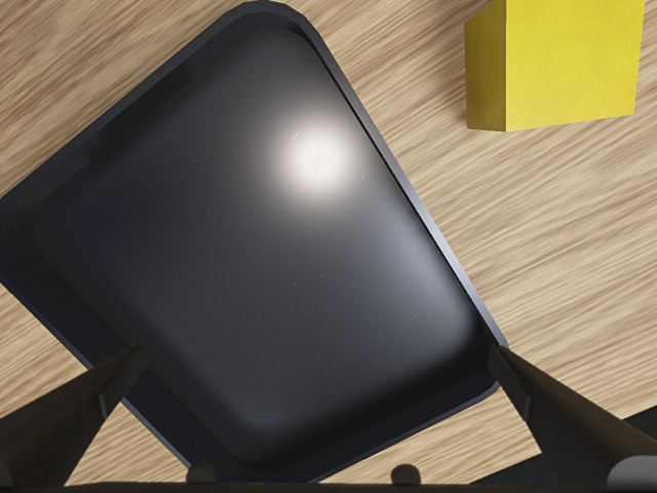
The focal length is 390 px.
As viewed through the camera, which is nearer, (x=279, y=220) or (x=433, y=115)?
(x=433, y=115)

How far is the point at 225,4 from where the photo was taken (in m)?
0.227

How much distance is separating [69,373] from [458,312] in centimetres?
30.9

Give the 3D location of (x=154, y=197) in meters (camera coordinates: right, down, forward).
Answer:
(-0.117, -0.033, 0.261)

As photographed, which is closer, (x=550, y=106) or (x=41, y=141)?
(x=550, y=106)

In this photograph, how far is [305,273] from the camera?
0.276m

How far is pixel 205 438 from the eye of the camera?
314 millimetres

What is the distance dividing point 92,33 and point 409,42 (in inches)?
7.48

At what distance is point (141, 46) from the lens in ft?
0.771

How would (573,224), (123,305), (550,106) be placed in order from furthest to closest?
1. (123,305)
2. (573,224)
3. (550,106)

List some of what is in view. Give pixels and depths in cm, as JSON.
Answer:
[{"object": "cube", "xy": [551, 62], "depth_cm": 17.9}, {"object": "tray", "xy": [252, 260], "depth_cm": 27.4}]

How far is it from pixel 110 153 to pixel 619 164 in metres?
0.331

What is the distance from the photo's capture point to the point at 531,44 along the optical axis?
0.581ft

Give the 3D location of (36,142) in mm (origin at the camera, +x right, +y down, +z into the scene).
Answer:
(-192, -68, 254)

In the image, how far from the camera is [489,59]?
198mm

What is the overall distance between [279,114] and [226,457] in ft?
0.902

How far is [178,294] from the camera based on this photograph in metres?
0.284

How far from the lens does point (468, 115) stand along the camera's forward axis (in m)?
0.240
